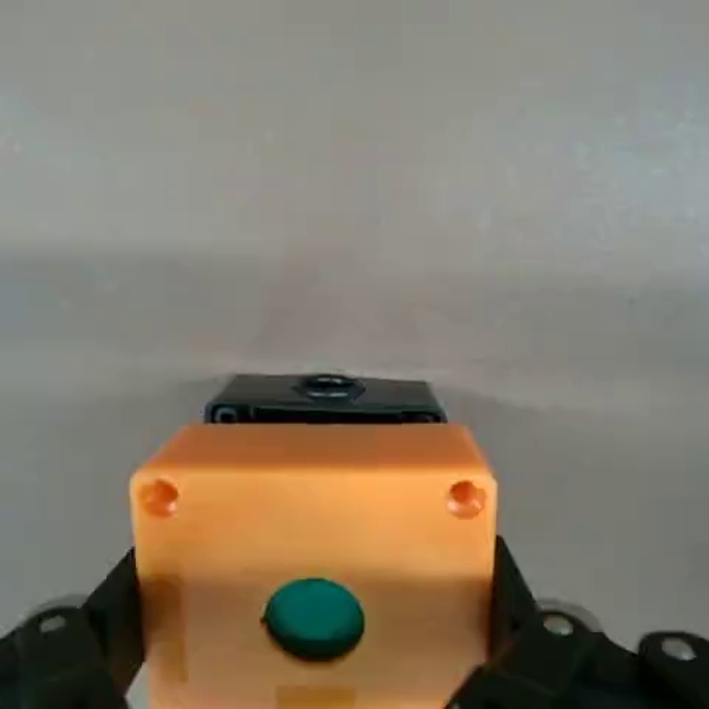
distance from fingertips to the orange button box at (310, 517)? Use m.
0.044 metres
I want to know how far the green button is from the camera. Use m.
0.120 metres
